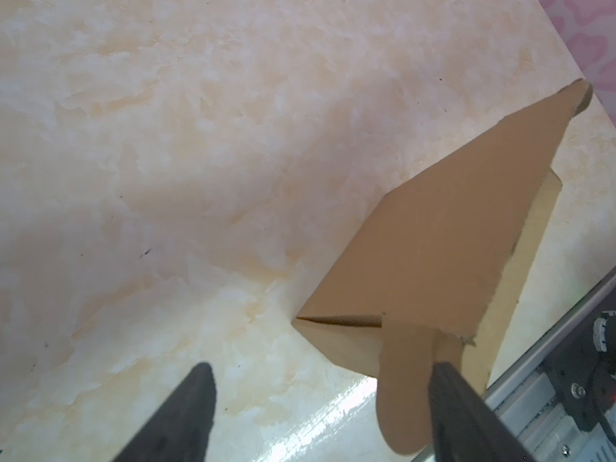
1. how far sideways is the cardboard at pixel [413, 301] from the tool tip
Maybe 3.9 cm to the right.
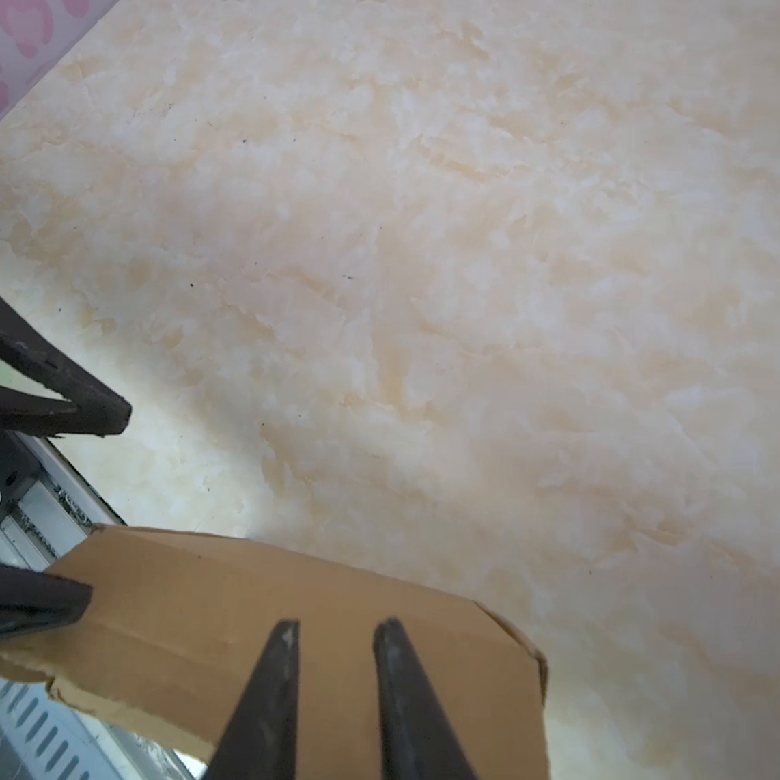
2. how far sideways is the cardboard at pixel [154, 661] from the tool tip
Maybe 4.7 cm to the left.
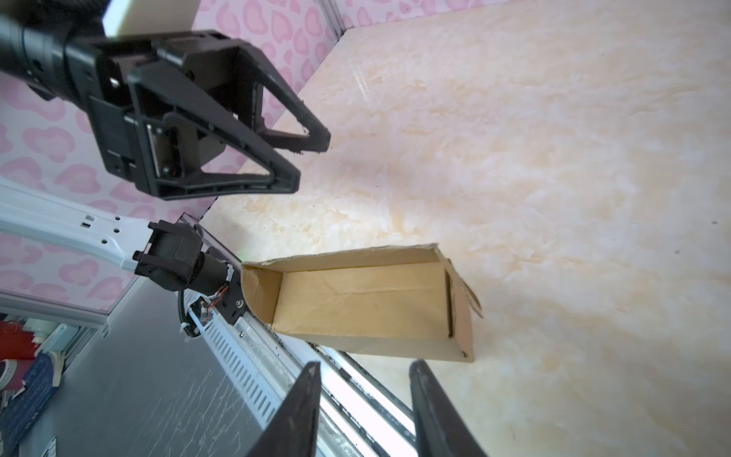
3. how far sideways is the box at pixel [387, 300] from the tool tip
Maybe 1.6 cm to the right.
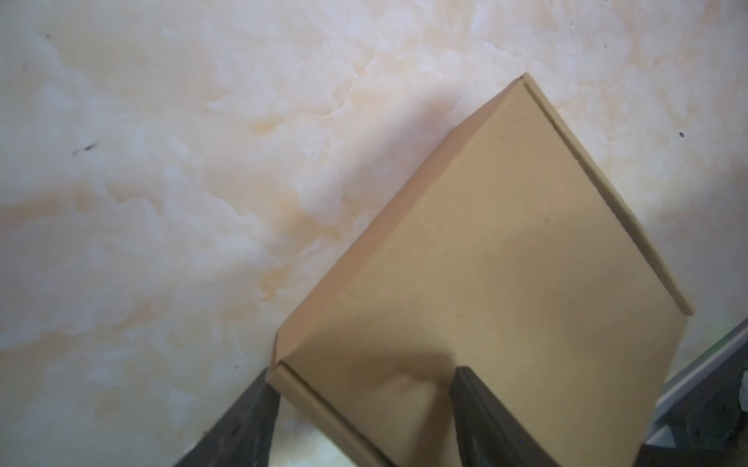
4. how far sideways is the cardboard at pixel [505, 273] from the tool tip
Maybe 5.5 cm to the right.
